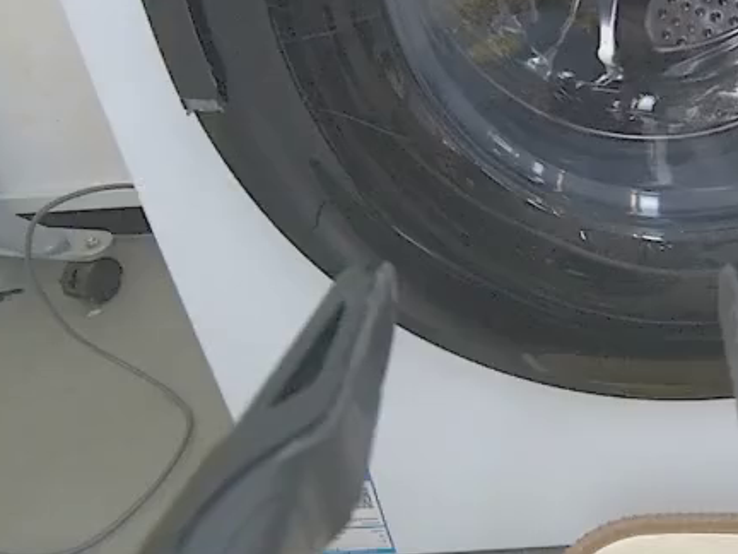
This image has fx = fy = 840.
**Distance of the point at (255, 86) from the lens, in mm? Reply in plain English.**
The estimated depth of the point at (255, 86) from the camera is 409 mm.

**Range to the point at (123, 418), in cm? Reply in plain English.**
Looking through the camera, the point at (123, 418) is about 94.7 cm away.

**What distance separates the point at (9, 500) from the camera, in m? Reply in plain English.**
From where the picture was taken, the point at (9, 500) is about 0.897 m away.

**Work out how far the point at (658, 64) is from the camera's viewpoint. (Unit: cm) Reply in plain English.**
The camera sees the point at (658, 64) at a depth of 42.8 cm.

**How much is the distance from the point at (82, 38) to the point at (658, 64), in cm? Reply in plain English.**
Straight-line distance, the point at (82, 38) to the point at (658, 64): 29.1 cm.

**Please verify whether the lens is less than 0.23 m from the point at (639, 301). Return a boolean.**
false

